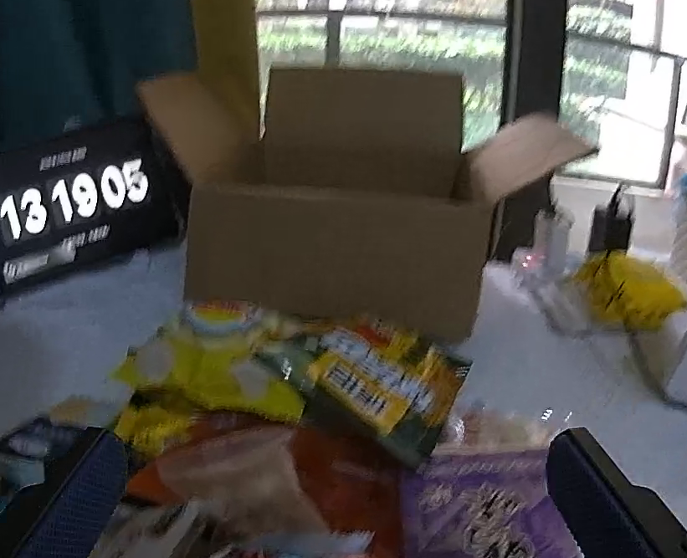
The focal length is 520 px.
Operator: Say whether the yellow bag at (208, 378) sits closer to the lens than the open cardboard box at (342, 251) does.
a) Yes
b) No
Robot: a)
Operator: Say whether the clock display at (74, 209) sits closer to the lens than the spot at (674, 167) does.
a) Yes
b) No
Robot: a)
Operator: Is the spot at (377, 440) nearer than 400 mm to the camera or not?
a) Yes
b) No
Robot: a)
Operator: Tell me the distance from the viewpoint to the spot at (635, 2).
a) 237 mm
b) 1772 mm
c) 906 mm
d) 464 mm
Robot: b)
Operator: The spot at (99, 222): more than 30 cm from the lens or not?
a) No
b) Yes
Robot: b)
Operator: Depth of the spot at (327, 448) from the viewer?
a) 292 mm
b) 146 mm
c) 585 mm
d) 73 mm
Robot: a)
